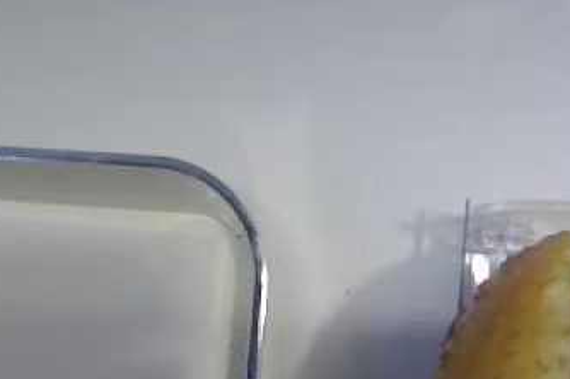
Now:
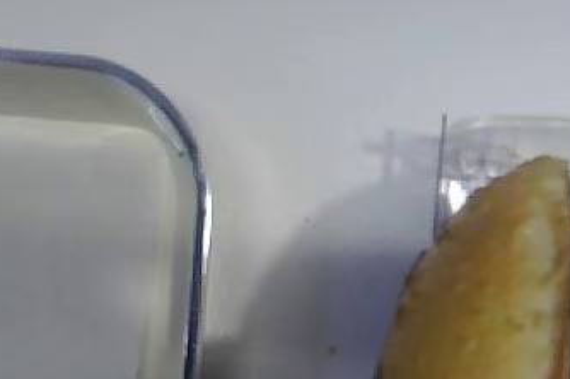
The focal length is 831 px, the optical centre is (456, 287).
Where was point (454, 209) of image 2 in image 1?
[480, 277]
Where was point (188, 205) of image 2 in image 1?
[246, 281]
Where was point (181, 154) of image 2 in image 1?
[240, 237]
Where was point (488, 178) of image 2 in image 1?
[508, 251]
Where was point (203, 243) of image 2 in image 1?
[260, 313]
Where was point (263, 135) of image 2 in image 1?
[309, 219]
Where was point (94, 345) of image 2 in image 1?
out of view
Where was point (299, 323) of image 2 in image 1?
out of view
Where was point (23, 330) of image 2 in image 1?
out of view
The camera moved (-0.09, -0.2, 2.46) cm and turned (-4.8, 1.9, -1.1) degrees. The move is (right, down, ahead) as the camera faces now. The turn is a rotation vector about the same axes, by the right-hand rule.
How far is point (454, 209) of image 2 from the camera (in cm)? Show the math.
In image 1: (480, 277)
Lens distortion: small
With the camera's turn undone = (480, 277) rotated by (4.8, -1.9, 1.1) degrees = (453, 207)
Parallax in y = 207 - 209 = -2 px, too small to triangulate
Depth by eye: about 19.8 cm
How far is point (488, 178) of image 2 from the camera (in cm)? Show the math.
In image 1: (508, 251)
Lens distortion: small
With the camera's turn undone = (508, 251) rotated by (4.8, -1.9, 1.1) degrees = (482, 182)
Parallax in x = 482 - 488 = -6 px, too small to triangulate
Depth by eye: about 19.8 cm
